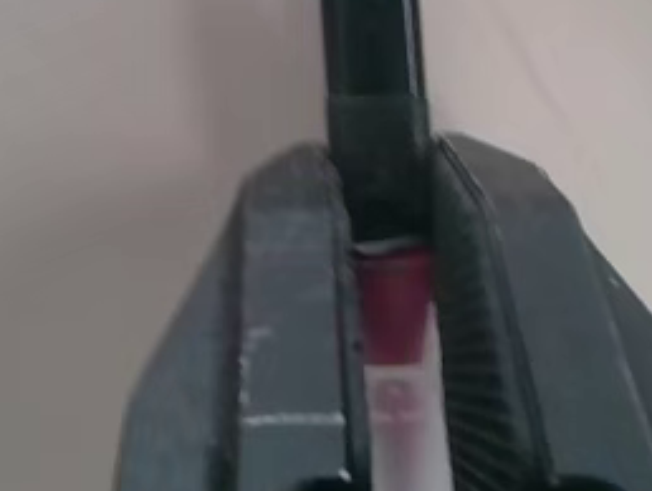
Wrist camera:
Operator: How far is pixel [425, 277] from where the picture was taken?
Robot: 9.5 cm
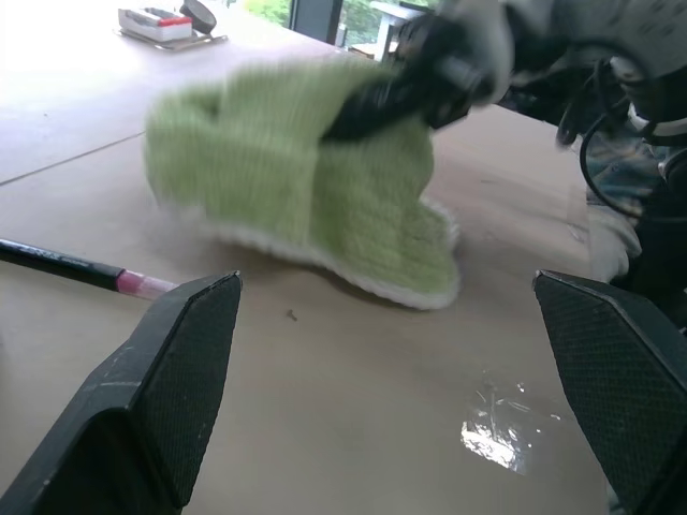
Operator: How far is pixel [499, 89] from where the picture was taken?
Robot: 23.9 cm
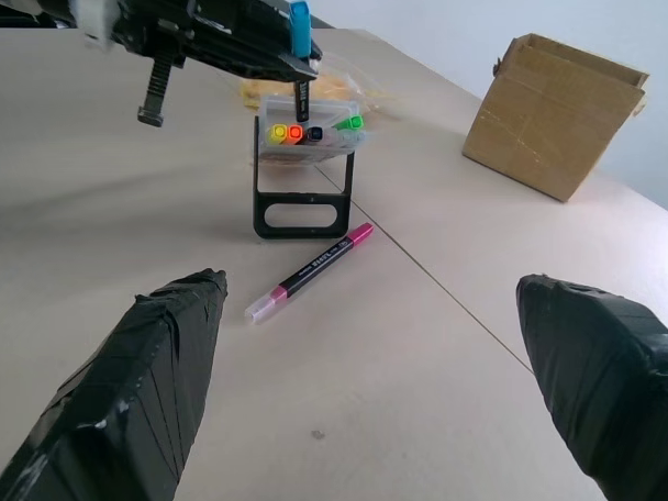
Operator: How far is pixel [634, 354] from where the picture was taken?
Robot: 6.4 cm
